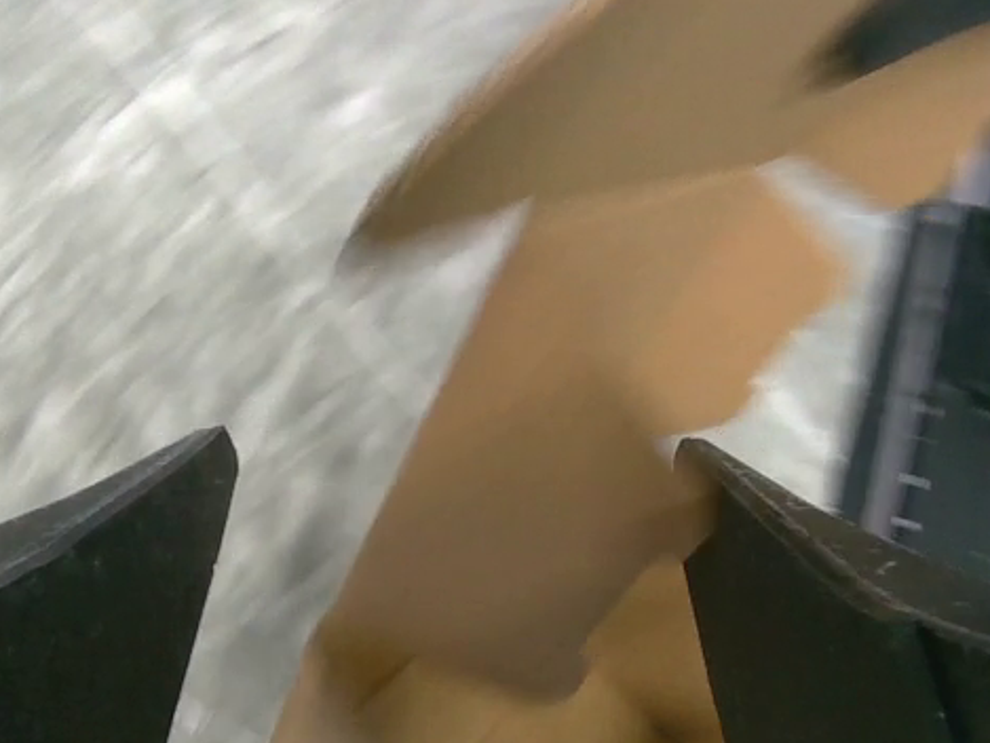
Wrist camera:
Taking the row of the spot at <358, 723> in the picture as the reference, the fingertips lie above it.
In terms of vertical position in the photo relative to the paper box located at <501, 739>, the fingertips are further up.
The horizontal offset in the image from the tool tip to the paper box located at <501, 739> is 12 millimetres right.
